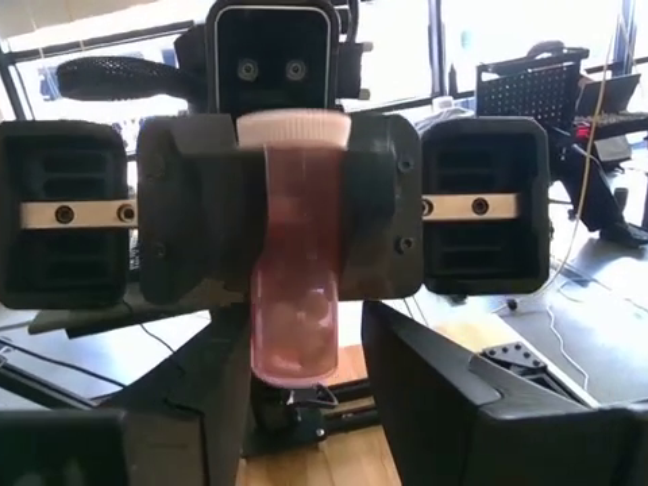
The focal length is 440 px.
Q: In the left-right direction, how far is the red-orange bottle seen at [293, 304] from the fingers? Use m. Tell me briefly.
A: Something like 0.005 meters left.
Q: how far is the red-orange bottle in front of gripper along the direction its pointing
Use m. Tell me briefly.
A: The red-orange bottle: 0.008 meters.
